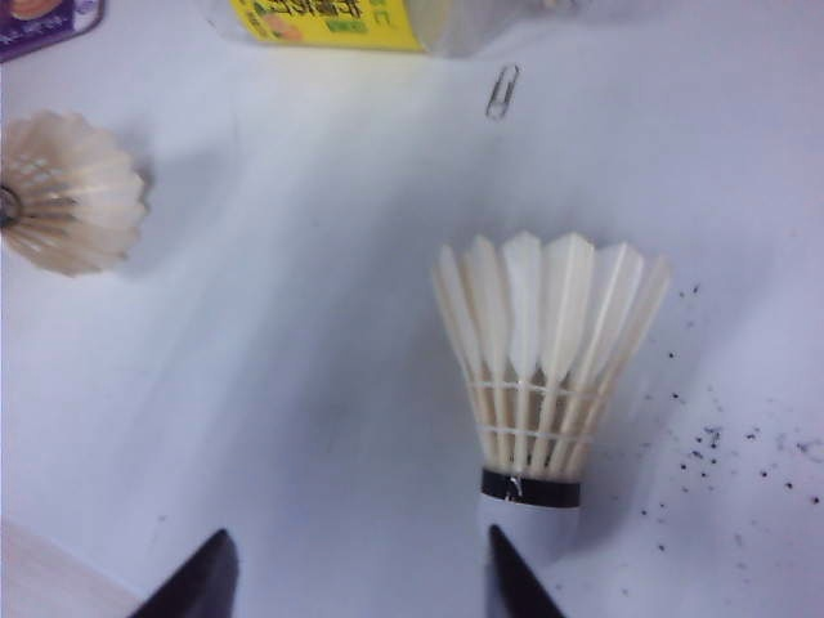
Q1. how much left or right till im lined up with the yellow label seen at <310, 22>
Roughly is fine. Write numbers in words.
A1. Left by forty-two millimetres.

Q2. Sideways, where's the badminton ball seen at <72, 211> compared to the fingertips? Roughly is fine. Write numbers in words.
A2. Left by one hundred forty millimetres.

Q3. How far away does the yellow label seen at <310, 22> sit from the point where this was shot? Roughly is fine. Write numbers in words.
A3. Two hundred fifty-three millimetres.

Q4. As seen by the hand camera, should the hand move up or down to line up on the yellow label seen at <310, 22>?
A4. Up.

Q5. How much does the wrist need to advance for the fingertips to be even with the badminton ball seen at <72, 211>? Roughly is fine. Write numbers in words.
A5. One hundred sixty-six millimetres.

